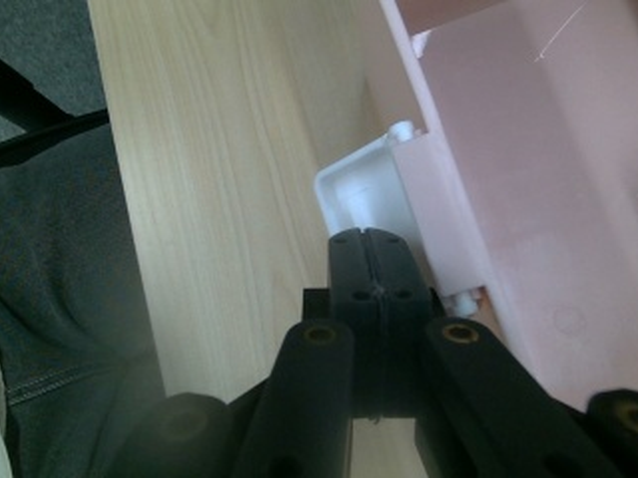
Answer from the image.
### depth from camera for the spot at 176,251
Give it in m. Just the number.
0.232

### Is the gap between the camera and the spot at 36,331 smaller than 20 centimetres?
No.

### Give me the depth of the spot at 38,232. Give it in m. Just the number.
0.316

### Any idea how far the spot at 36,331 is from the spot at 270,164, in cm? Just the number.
22.8

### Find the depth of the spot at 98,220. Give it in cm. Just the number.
31.3

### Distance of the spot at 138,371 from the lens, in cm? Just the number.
34.3

